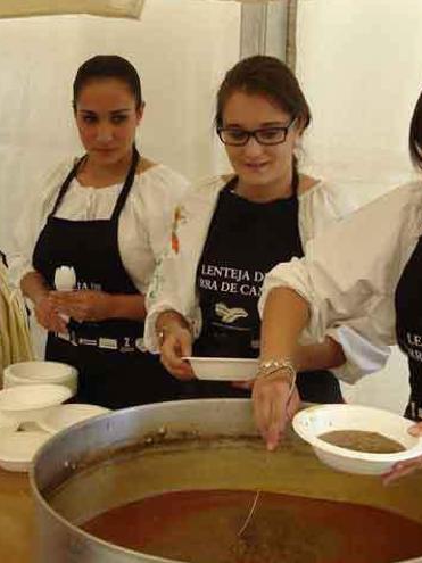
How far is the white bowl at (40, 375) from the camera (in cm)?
202.5
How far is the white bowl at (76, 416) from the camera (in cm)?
185.6
